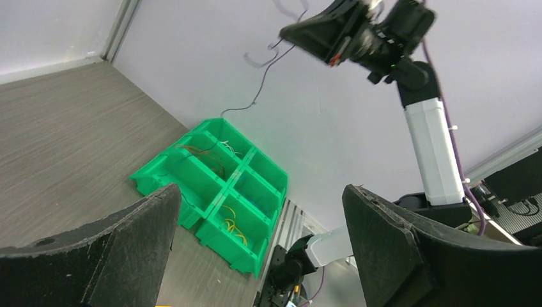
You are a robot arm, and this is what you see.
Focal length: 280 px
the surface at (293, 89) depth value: 79 cm
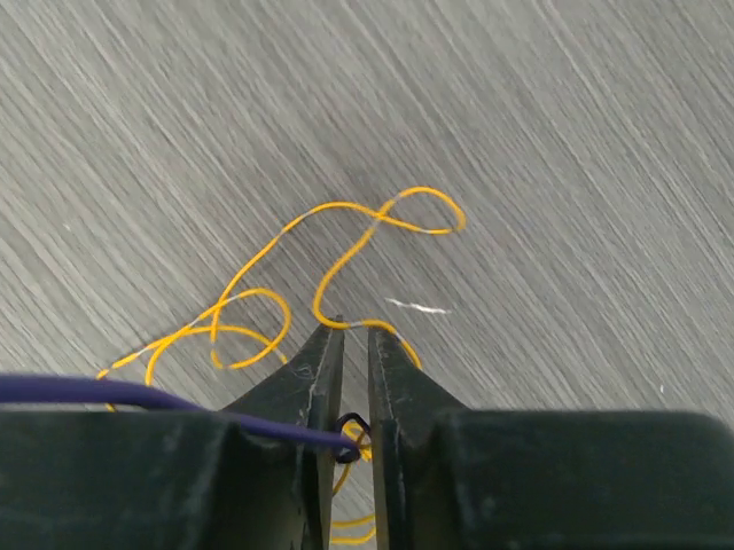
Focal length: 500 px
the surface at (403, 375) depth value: 10 cm
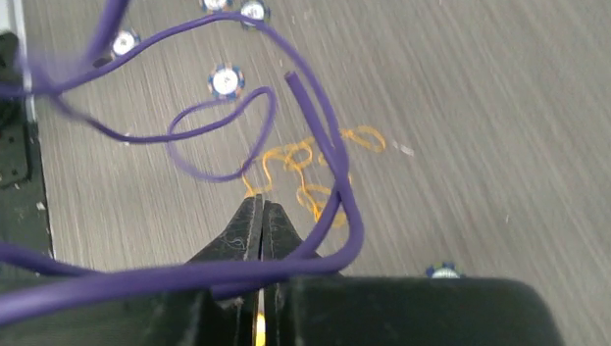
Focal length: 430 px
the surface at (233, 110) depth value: 45 cm
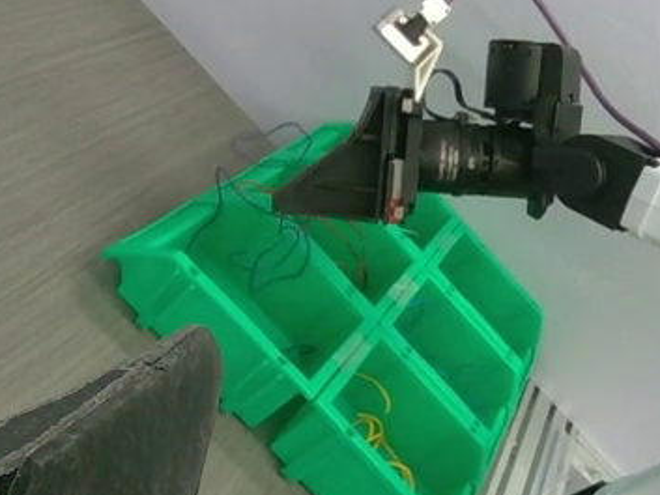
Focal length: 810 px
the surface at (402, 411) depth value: 71 cm
